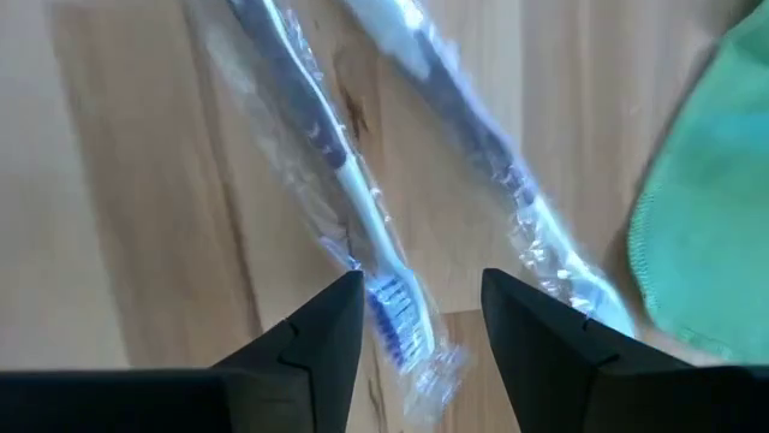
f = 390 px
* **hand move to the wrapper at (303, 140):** 1.4 inches left / 1.5 inches up / 0.5 inches forward
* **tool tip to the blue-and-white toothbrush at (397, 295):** 0.5 inches
